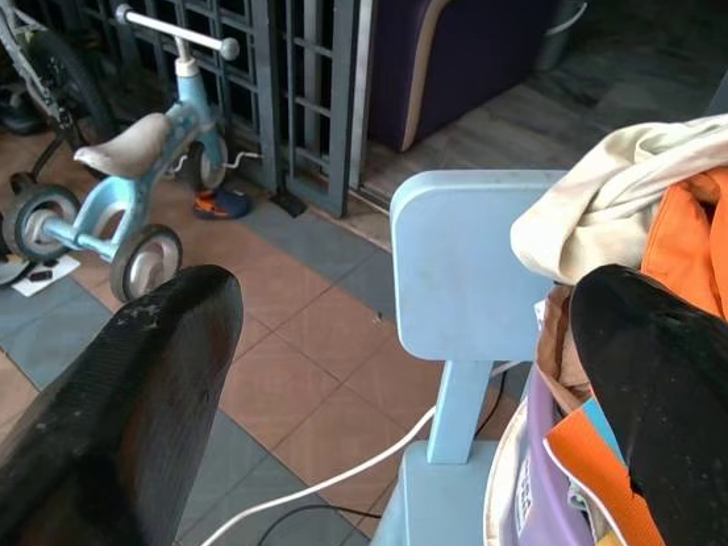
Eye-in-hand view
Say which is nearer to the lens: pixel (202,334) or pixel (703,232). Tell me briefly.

Pixel (202,334).

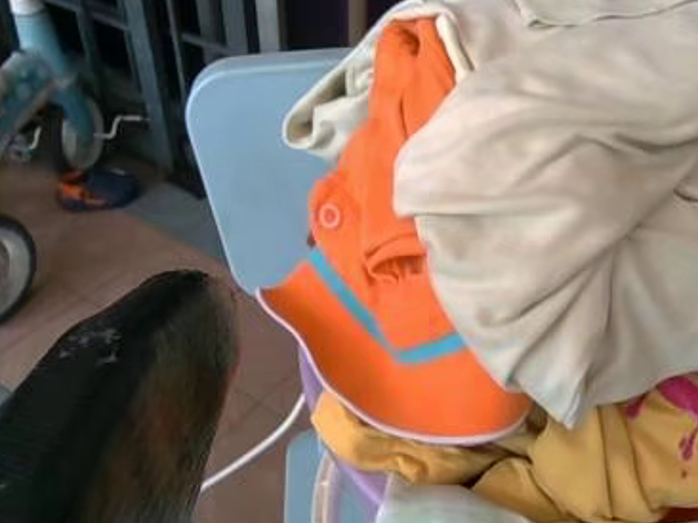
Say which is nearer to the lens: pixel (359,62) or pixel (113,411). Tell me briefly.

Pixel (113,411).

